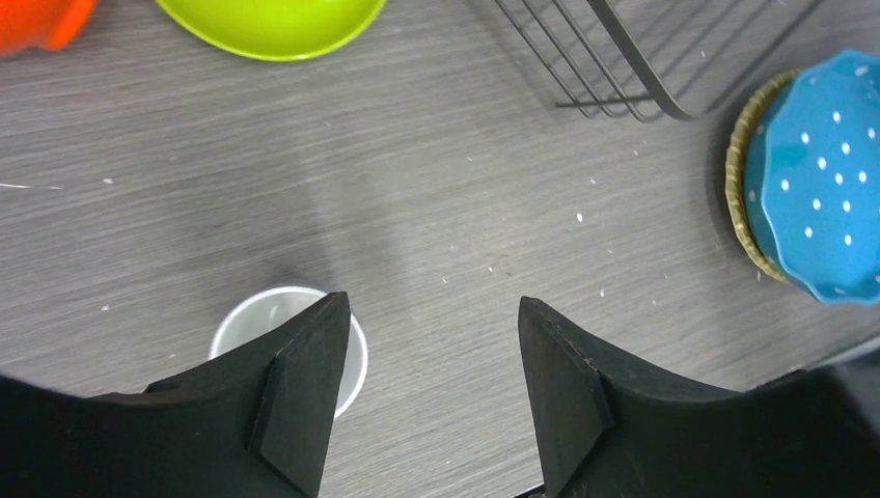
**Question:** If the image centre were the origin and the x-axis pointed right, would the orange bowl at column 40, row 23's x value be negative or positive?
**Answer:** negative

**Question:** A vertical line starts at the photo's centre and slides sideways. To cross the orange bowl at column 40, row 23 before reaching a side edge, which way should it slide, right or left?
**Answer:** left

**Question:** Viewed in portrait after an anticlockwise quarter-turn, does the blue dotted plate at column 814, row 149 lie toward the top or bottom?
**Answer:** top

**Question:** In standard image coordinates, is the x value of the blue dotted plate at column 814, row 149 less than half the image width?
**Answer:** no

